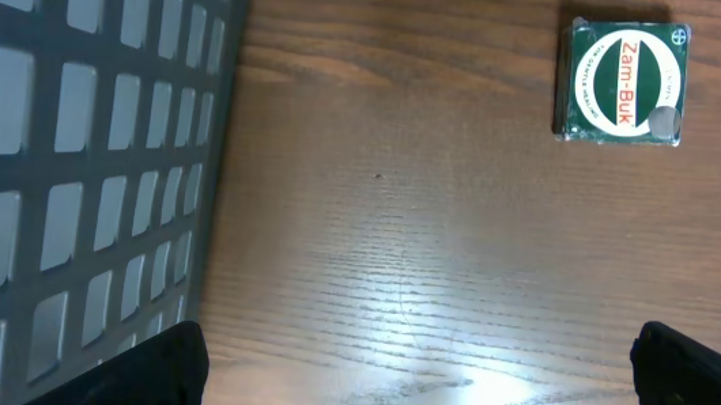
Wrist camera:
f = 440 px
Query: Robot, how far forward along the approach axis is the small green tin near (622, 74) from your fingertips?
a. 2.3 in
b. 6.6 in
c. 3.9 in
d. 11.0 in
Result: b
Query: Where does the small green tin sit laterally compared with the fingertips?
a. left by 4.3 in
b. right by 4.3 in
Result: b
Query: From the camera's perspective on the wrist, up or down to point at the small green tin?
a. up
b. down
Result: a
